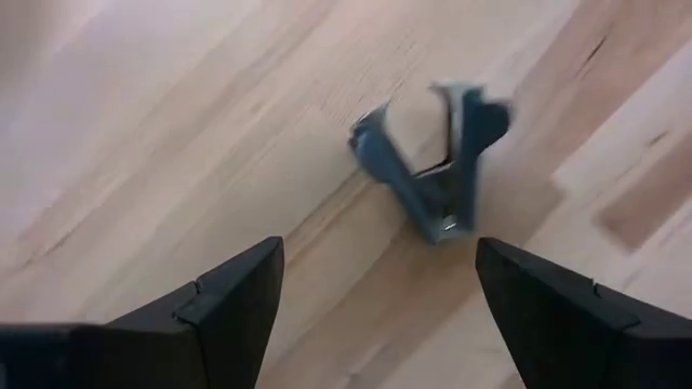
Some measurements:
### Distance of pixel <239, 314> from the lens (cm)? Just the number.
7.4

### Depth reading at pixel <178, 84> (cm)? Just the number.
14.7

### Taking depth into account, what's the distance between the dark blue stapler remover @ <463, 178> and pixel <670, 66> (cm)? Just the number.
11.6

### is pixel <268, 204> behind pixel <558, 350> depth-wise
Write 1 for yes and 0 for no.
1

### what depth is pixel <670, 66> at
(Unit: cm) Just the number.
15.4

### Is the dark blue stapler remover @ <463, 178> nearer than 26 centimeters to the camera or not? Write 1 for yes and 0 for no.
1

